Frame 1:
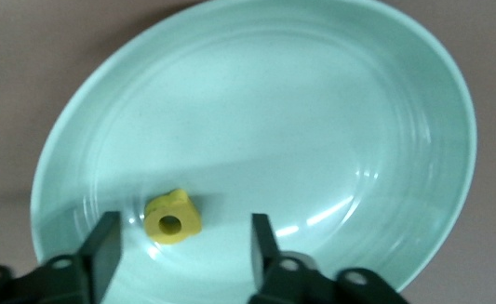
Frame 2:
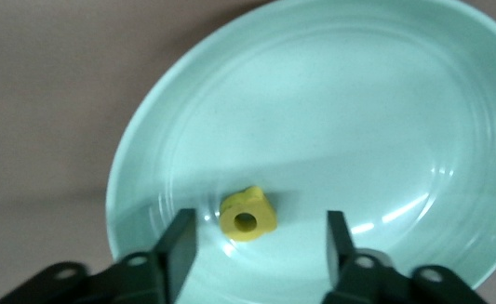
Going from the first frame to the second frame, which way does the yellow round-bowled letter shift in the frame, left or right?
right
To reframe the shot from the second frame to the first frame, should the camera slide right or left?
right
